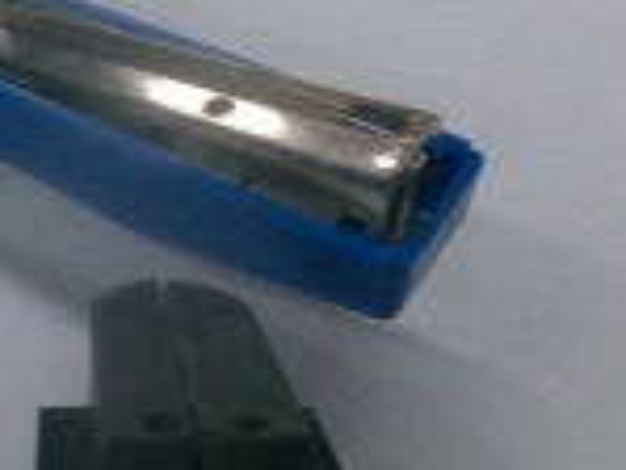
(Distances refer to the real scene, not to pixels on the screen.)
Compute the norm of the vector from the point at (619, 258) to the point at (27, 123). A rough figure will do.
Estimated: 10 cm.
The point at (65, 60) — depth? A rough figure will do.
I'd estimate 13 cm.
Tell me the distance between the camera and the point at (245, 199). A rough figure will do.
The depth is 11 cm.
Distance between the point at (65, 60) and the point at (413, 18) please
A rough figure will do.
Roughly 9 cm.
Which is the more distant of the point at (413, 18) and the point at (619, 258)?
That would be the point at (413, 18).
